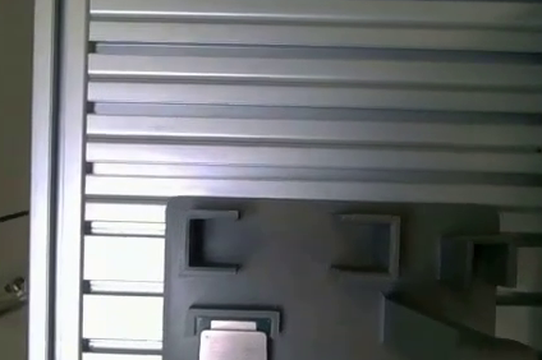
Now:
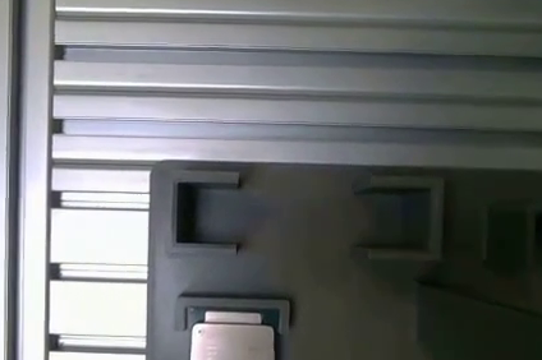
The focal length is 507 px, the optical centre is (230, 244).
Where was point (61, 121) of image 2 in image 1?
[93, 164]
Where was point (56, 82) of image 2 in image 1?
[89, 131]
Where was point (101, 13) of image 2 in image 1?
[125, 75]
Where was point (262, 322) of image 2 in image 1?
[257, 329]
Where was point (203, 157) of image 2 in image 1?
[211, 193]
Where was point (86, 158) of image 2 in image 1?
[113, 194]
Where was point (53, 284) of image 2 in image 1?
[85, 297]
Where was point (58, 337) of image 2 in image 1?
[88, 341]
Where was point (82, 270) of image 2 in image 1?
[109, 285]
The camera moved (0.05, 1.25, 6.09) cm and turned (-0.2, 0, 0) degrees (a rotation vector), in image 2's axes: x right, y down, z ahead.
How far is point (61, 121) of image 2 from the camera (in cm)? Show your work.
Match in image 1: (93, 164)
Lens distortion: small
Corrected for the turn = (93, 164) rotated by (0.2, 0, 0) degrees = (93, 162)
Disparity in y = 162 - 121 = 41 px
Pixels from centre = 162 - 244 = -82 px
Depth = (focal length * move down - pixels from centre * move ahead) / disparity = (507 * 1.25 - (-82) * 6.09) / 41 = (633.75 - (-499.38)) / 41 = 1133.13 / 41 = 27.6 cm
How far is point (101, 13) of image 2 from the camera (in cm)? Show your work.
Match in image 1: (125, 75)
Lens distortion: small
Corrected for the turn = (125, 75) rotated by (0.2, 0, 0) degrees = (125, 73)
Disparity in y = 73 - 13 = 60 px
Pixels from centre = 73 - 244 = -171 px
Depth = (focal length * move down - pixels from centre * move ahead) / disparity = (507 * 1.25 - (-171) * 6.09) / 60 = (633.75 - (-1041.39)) / 60 = 1675.14 / 60 = 27.9 cm
